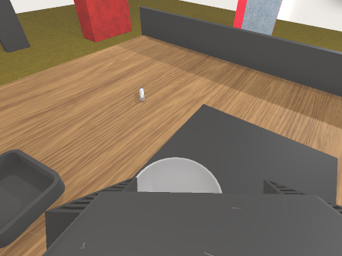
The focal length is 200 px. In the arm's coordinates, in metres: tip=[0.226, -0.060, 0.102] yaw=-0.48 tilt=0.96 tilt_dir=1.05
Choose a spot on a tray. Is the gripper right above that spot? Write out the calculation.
Tray: at (16, 193)
Going straight down, the gripper lands at: (190, 240)
Offset right in the picture ≈ -0.259 m
Offset up in the picture ≈ 0.057 m
Picture right, in the arm's axes = (cos(yaw), sin(yaw)) = (cos(-0.48), sin(-0.48)) = (0.887, -0.462)
Picture up, in the arm's axes = (-sin(yaw), cos(yaw)) = (0.462, 0.887)
Move = offset right × picture right + offset up × picture up = -0.259 × (0.887, -0.462) + 0.057 × (0.462, 0.887) = (-0.203, 0.170) m
Goal = tip + move = (0.226, -0.060) + (-0.203, 0.170) = (0.023, 0.110) m
Length of the move = √((-0.203)² + 0.170²) = 0.265 m
Lined up (within 0.02 m)? 0.265 ≥ 0.02, so no
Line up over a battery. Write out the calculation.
Battery: at (142, 94)
Going straight down, the gripper lands at: (190, 240)
Offset right in the picture ≈ -0.120 m
Offset up in the picture ≈ 0.319 m
Picture right, in the arm's axes = (cos(yaw), sin(yaw)) = (cos(-0.48), sin(-0.48)) = (0.887, -0.462)
Picture up, in the arm's axes = (-sin(yaw), cos(yaw)) = (0.462, 0.887)
Move = offset right × picture right + offset up × picture up = -0.120 × (0.887, -0.462) + 0.319 × (0.462, 0.887) = (0.041, 0.338) m
Goal = tip + move = (0.226, -0.060) + (0.041, 0.338) = (0.267, 0.278) m
Length of the move = √(0.041² + 0.338²) = 0.340 m
Lined up before the move (within 0.02 m)? 0.340 ≥ 0.02, so no
